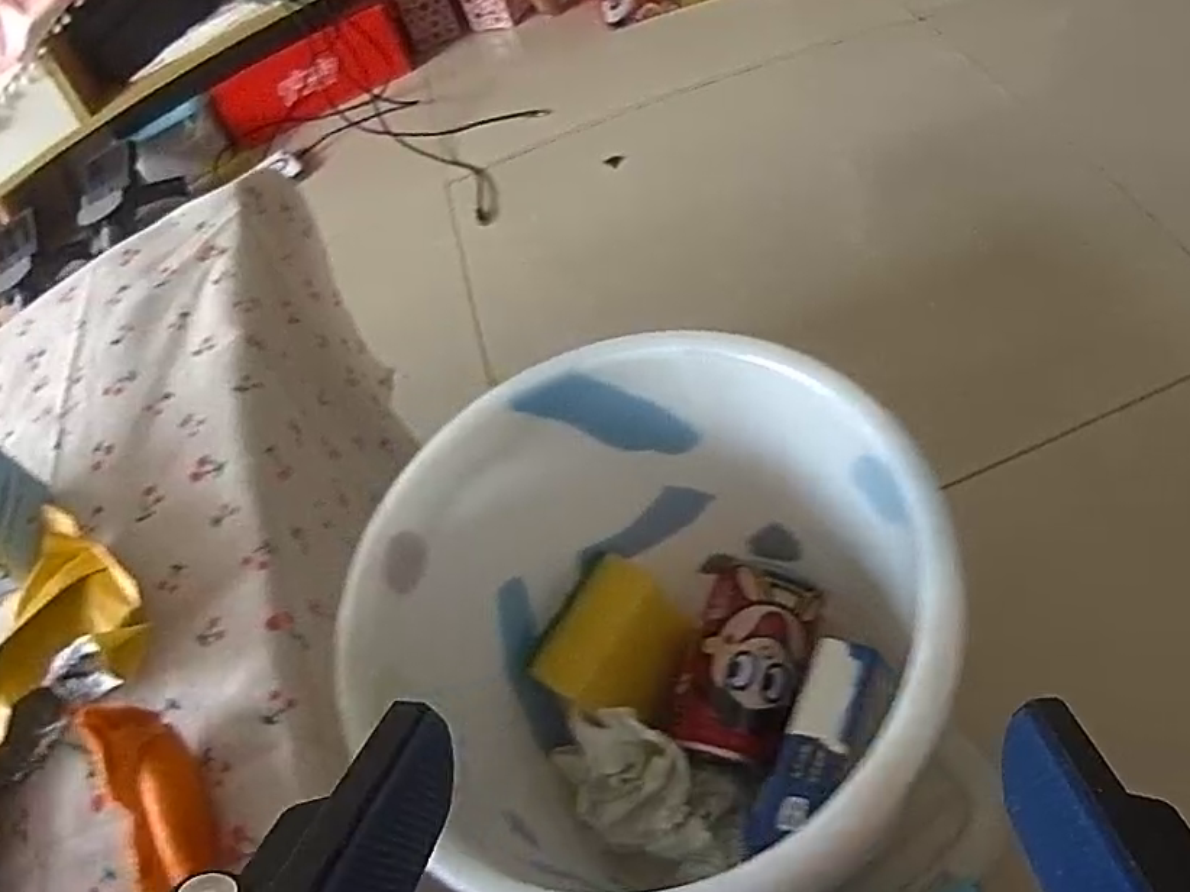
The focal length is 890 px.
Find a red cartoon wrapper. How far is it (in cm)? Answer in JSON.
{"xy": [760, 621], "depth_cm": 37.0}
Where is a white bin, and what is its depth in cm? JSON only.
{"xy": [671, 451], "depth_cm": 33.2}
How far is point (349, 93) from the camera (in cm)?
108.9
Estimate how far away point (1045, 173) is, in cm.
76.3
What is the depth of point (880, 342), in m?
0.680
